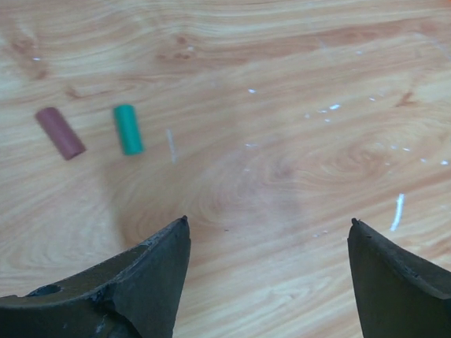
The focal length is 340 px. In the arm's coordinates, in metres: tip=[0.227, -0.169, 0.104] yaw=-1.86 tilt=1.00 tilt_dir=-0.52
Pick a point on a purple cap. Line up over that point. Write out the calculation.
Purple cap: pixel (54, 124)
Going straight down, the gripper lands at: (223, 220)
Gap right in the picture ≈ -0.104 m
Gap up in the picture ≈ 0.056 m
Picture right, in the arm's axes = (cos(yaw), sin(yaw)) = (cos(-1.86), sin(-1.86)) = (-0.285, -0.958)
Picture up, in the arm's axes = (-sin(yaw), cos(yaw)) = (0.958, -0.285)
Move = gap right * picture right + gap up * picture up = -0.104 * (-0.285, -0.958) + 0.056 * (0.958, -0.285) = (0.083, 0.084) m
Target = tip + move = (0.227, -0.169) + (0.083, 0.084) = (0.310, -0.085) m
Length of the move = sqrt(0.083^2 + 0.084^2) = 0.118 m
Already lined up (within 0.02 m)? 0.118 >= 0.02, so no
